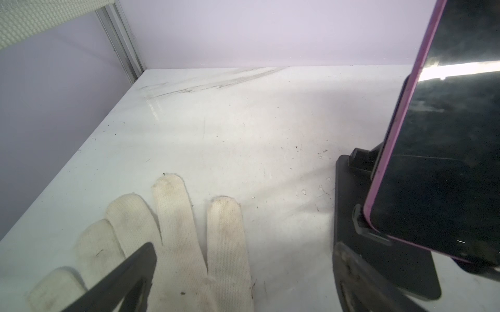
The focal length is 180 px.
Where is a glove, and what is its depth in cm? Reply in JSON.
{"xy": [188, 287], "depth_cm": 12.9}
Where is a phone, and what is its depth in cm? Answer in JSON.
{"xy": [433, 200], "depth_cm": 10.0}
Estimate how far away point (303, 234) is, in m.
0.158
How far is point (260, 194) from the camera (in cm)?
18.6
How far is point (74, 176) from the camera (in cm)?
21.2
